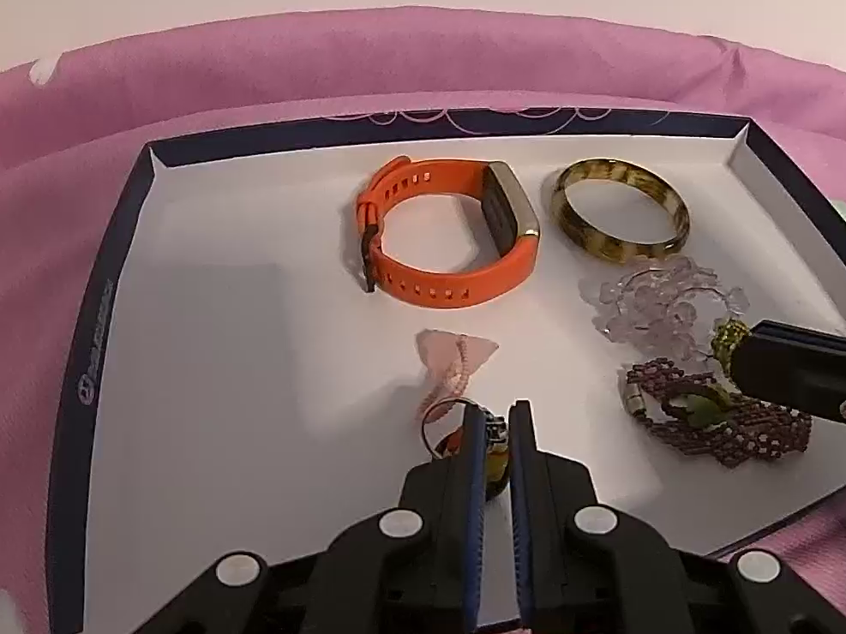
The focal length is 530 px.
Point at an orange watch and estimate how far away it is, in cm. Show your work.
Location: (508, 213)
Endpoints: (357, 228), (539, 238)
Size in pixels = sqrt((539 - 357)^2 + (238 - 228)^2) = 182 px
True size: about 6.1 cm
Distance from the camera = focal length * true size / size in pixels = 530 * 6.1 / 182 = 17.8 cm
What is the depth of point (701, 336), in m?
0.182
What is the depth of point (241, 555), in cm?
6.7
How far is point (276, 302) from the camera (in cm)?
16.8
